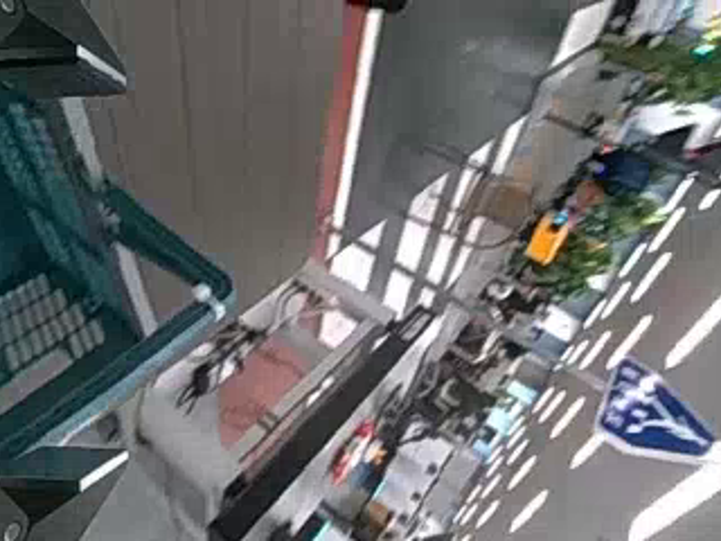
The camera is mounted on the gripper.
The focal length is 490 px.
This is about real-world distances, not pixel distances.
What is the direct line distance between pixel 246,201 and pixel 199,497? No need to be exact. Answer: 50 inches
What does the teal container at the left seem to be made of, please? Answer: Plastic
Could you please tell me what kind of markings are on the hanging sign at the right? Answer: White markings on blue
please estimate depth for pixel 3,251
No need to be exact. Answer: 16 inches
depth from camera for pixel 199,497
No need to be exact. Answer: 61 inches
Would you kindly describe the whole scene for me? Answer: This is a tilted, somewhat blurry view of a large indoor space, with dark gripper jaws at the left edge near a teal container. A pale bin holding dark cables sits near the middle. Beyond it are cluttered surfaces, green plants, an orange-yellow object, a hanging sign and rows of bright ceiling lights.
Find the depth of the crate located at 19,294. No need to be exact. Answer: 17 inches
